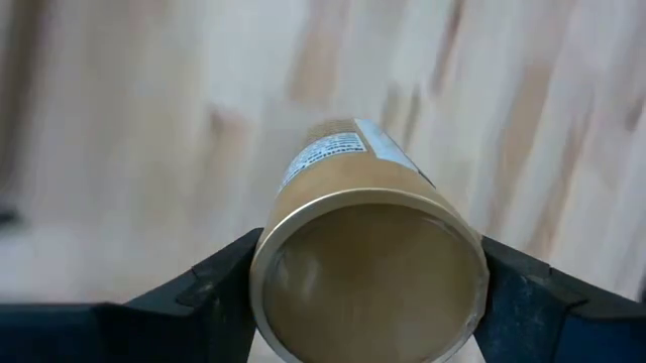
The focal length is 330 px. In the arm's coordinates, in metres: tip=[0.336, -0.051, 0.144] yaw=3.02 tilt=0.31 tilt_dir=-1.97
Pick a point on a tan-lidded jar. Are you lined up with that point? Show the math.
Tan-lidded jar: pixel (368, 277)
Spot straight below the gripper: (355, 241)
Error right in the picture ≈ -0.001 m
Error up in the picture ≈ -0.003 m
Picture right, in the arm's axes = (cos(yaw), sin(yaw)) = (cos(3.02), sin(3.02)) = (-0.993, 0.121)
Picture up, in the arm's axes = (-sin(yaw), cos(yaw)) = (-0.121, -0.993)
Move = error right × picture right + error up × picture up = -0.001 × (-0.993, 0.121) + (-0.003) × (-0.121, -0.993) = (0.001, 0.003) m
Goal = tip + move = (0.336, -0.051) + (0.001, 0.003) = (0.337, -0.048) m
Length of the move = √(0.001² + 0.003²) = 0.003 m
Lined up (within 0.02 m)? 0.003 < 0.02, so yes
